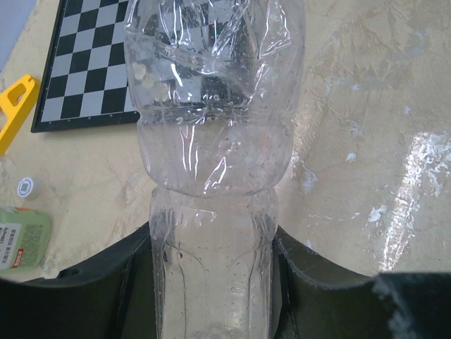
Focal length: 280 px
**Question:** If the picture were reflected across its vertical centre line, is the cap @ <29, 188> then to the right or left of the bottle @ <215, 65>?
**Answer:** Right.

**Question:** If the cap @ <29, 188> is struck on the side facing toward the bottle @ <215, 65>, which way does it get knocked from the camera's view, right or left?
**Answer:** Left.

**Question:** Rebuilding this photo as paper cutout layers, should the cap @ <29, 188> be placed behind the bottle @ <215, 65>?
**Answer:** Yes.

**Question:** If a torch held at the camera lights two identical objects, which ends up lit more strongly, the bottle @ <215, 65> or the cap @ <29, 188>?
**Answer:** The bottle.

